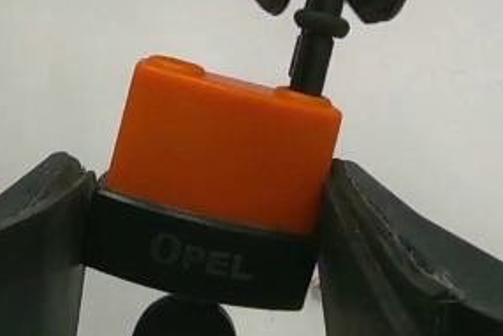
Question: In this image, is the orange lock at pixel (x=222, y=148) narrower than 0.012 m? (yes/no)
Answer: No

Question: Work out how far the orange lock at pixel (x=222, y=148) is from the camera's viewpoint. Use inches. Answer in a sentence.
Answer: The orange lock at pixel (x=222, y=148) sits 5.1 in from the camera.

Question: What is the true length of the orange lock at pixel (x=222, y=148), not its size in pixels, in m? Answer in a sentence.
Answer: The overall length of the orange lock at pixel (x=222, y=148) works out to 0.040 m.

